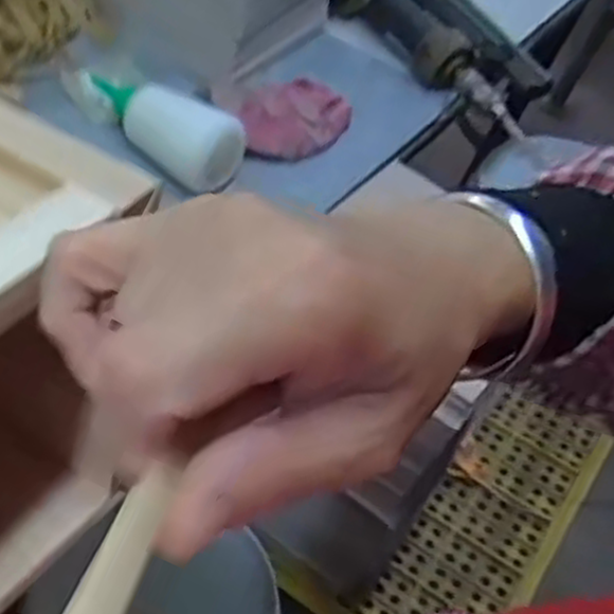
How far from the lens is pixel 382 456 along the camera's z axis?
204 mm

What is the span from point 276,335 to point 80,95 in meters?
0.627

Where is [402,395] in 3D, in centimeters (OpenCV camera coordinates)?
(2.2, 2.2, 20.7)

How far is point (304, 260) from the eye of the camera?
0.589ft

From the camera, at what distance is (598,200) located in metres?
0.309

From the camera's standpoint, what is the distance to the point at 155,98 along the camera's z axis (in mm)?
687

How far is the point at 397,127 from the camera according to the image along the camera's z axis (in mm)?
870

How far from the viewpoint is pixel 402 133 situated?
86.7cm

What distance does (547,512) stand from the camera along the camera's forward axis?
3.519 ft

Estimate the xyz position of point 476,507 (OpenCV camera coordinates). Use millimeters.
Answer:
(204, 253, 1053)

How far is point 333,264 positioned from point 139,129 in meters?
0.547

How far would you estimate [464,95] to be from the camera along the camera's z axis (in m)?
0.874

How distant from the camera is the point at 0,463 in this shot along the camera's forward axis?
1.497 ft

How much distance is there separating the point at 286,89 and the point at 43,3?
24.6 cm

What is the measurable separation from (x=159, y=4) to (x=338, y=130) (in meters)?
0.219

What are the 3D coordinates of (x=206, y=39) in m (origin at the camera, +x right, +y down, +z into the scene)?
(-0.105, -0.262, 0.844)
